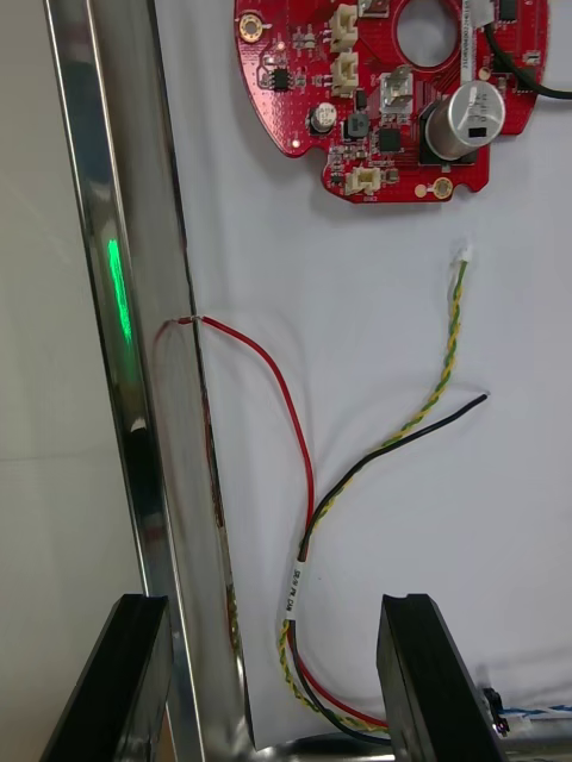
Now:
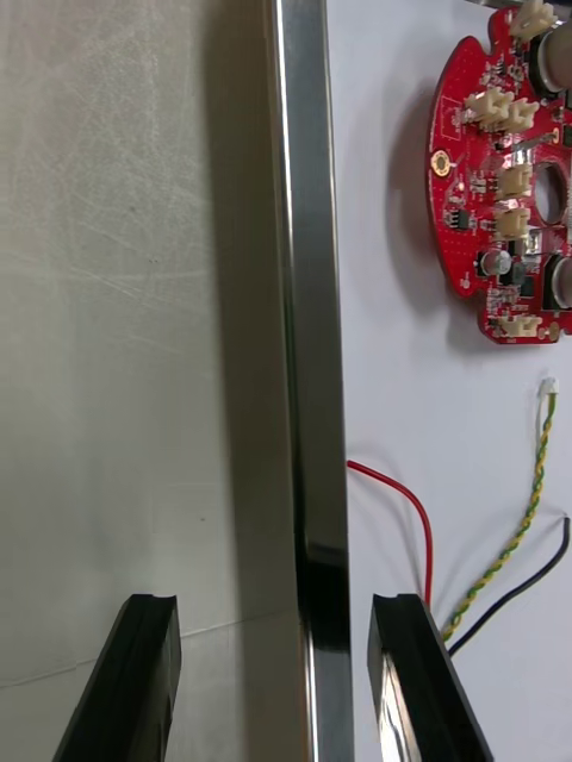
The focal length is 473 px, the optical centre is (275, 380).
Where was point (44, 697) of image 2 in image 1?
out of view
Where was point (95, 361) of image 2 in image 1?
out of view
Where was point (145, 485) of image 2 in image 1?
out of view
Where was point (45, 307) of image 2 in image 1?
out of view
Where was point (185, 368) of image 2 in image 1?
out of view
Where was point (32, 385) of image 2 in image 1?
out of view
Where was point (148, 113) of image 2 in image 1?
out of view
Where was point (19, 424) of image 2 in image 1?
out of view
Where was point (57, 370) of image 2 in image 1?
out of view
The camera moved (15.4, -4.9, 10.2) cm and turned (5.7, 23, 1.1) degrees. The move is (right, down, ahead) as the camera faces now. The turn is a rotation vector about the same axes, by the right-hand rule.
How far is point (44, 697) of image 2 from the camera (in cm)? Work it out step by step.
Match in image 1: out of view, so can't triangulate
Depth ≈ 11.0 cm
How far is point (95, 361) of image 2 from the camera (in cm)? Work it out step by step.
Match in image 1: out of view, so can't triangulate
Depth ≈ 10.6 cm
